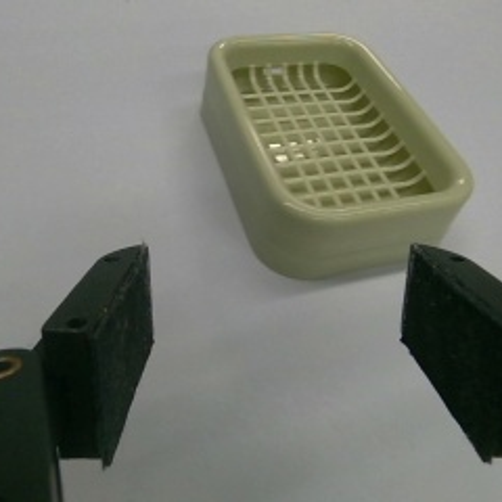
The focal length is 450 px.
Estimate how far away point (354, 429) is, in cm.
14.1
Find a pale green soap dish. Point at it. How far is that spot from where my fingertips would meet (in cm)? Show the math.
Where the fingertips would meet: pixel (273, 277), depth: about 11.2 cm
Pale green soap dish: pixel (348, 174), depth: about 18.9 cm
Forward = object depth - fingertip depth = 18.9 - 11.2 = 7.7 cm
Right of the fingertips: about 3.9 cm
Down from the fingertips: about -3.8 cm
Total distance = sqrt(forward^2 + right^2 + down^2) = sqrt(7.7^2 + 3.9^2 + (-3.8)^2) = 9.4 cm
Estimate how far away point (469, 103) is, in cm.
26.4
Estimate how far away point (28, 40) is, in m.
0.254
